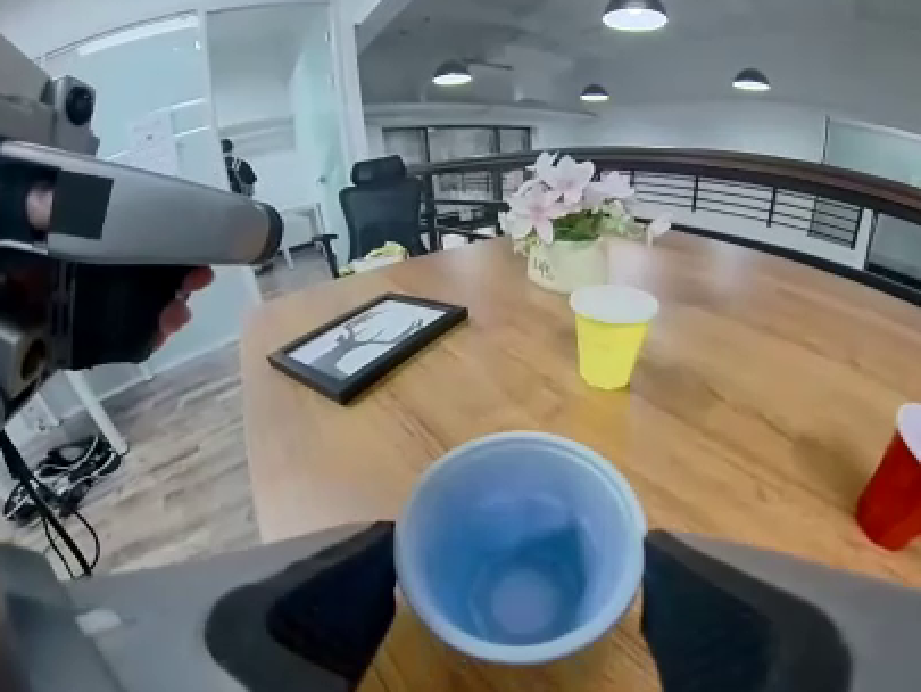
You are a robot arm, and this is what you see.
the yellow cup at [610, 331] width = 5.8 cm.
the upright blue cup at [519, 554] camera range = 11.0 cm.
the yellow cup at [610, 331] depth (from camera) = 26.9 cm.
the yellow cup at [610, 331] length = 9.3 cm.
